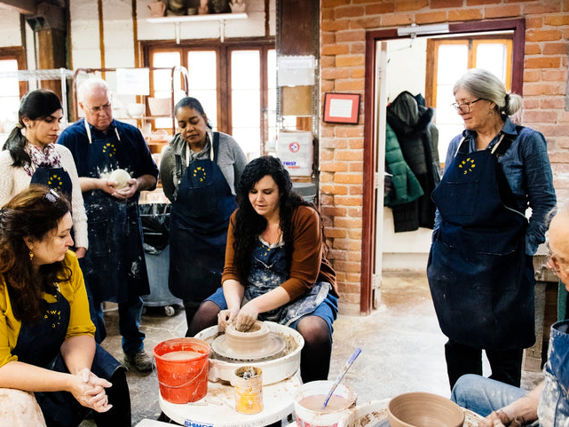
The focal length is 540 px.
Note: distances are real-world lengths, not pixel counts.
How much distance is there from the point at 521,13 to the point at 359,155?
1.50 meters

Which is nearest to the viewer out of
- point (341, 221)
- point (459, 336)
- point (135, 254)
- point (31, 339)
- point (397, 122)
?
point (31, 339)

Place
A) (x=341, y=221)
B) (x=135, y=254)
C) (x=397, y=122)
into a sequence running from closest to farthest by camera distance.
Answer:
(x=135, y=254) < (x=341, y=221) < (x=397, y=122)

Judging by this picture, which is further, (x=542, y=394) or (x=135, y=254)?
(x=135, y=254)

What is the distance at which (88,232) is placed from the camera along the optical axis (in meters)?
3.37

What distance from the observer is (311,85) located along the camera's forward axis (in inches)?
188

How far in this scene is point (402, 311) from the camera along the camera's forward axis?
4821mm

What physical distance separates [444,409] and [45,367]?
4.88 feet

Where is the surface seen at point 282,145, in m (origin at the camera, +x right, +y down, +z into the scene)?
(-0.02, -0.60, 4.73)

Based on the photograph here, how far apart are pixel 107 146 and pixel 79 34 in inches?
200

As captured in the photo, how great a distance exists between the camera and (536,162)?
2.45 meters

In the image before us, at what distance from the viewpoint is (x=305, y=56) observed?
4772 mm

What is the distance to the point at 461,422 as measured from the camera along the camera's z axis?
4.90 ft

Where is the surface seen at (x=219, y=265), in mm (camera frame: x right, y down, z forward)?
(-443, 357, 3624)

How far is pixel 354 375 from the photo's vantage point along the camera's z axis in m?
3.53

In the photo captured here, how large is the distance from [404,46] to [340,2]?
6.69ft

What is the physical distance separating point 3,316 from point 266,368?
0.98 m

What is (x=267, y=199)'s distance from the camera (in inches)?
107

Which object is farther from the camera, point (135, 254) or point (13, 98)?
point (13, 98)

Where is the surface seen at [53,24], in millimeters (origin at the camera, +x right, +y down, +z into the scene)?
(-3248, -2663, 7348)

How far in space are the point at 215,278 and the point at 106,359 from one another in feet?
4.75

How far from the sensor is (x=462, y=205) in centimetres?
251

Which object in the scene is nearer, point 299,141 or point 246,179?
point 246,179
